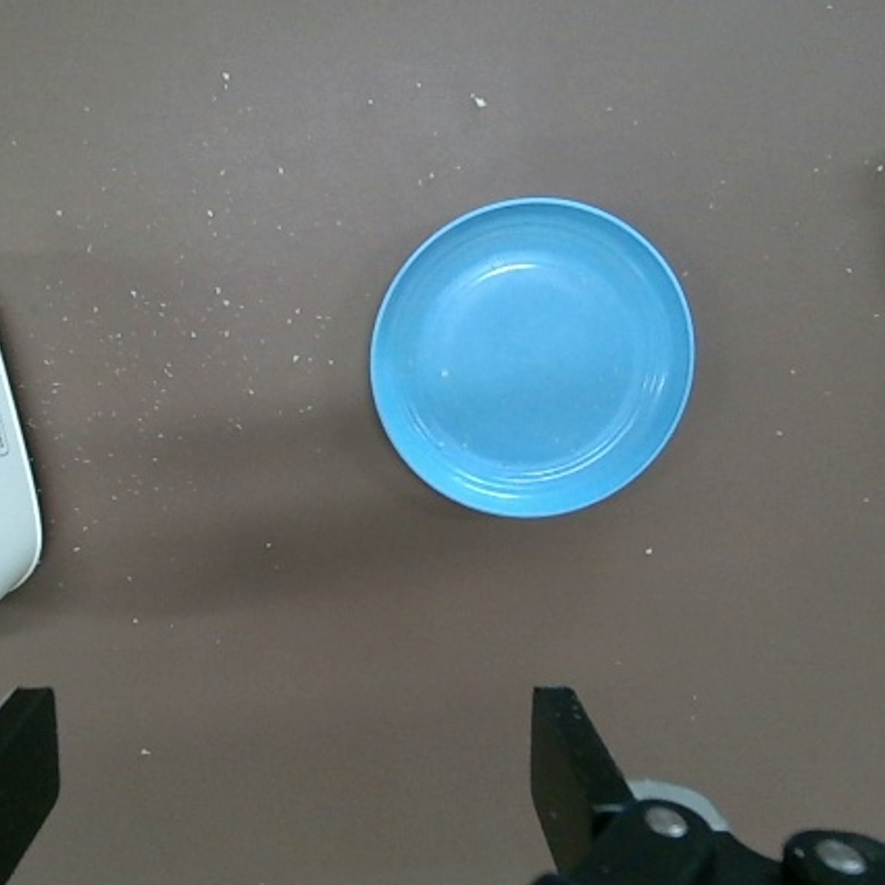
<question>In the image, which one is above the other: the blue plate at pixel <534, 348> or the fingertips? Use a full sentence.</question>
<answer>The blue plate at pixel <534, 348> appears above the fingertips in the image.</answer>
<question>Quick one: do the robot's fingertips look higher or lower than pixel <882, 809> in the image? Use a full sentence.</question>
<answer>In the image, the robot's fingertips appear higher than pixel <882, 809>.</answer>
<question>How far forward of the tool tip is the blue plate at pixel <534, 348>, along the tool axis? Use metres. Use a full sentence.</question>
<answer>In the gripper's forward direction, the gap from the tips to the blue plate at pixel <534, 348> measures 0.353 m.</answer>
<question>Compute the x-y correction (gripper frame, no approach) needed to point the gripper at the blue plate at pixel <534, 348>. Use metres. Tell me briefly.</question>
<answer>Move the gripper 0.127 m right and 0.064 m up.</answer>
